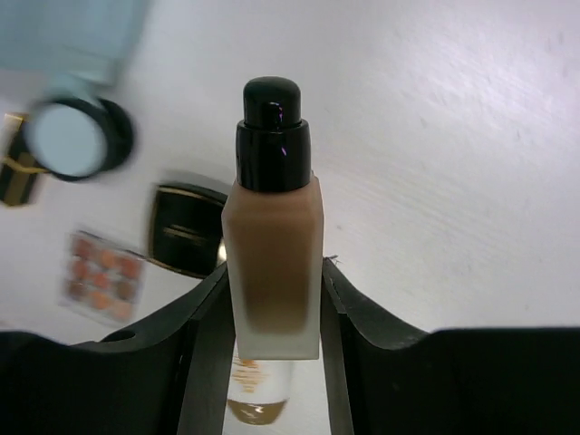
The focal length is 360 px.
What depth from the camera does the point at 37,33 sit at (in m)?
0.27

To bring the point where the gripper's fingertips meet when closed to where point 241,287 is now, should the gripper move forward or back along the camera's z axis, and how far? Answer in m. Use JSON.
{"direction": "back", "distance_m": 0.029}

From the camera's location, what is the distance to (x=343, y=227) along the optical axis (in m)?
0.27

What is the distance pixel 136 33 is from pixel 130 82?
3.5 centimetres

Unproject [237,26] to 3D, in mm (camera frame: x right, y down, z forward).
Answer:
(-38, -136, 251)

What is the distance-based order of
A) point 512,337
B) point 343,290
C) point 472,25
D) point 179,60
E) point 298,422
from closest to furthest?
1. point 512,337
2. point 343,290
3. point 472,25
4. point 179,60
5. point 298,422

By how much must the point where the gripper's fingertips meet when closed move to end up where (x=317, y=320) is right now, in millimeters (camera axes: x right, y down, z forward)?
(15, 17, -19)

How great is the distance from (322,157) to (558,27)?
0.17 meters

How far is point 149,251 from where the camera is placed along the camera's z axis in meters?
0.28

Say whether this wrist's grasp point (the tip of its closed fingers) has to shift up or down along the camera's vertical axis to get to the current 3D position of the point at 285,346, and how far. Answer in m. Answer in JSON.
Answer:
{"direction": "down", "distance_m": 0.028}

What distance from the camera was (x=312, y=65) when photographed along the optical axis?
24.8 centimetres

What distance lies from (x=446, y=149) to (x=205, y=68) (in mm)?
182

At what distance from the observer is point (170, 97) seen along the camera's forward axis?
0.27m

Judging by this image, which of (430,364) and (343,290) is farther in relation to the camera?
(343,290)

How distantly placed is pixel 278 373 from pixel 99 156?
8.24 inches

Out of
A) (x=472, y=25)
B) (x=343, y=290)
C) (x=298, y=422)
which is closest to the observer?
(x=343, y=290)

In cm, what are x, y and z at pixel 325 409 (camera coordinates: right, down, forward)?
(3.0, 16.4, 30.9)

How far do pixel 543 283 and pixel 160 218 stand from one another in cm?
28.6

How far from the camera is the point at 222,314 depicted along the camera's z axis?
10.6 centimetres

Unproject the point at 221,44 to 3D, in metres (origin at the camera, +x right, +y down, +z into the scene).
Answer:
(-0.050, -0.126, 0.255)

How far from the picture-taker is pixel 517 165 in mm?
240

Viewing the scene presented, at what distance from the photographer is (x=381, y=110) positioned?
0.25 metres

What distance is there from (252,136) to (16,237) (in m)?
0.33

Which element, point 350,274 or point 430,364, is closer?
point 430,364

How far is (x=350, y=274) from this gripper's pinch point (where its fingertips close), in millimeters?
140

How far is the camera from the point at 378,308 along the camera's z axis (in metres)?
0.09

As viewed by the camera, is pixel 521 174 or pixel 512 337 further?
pixel 521 174
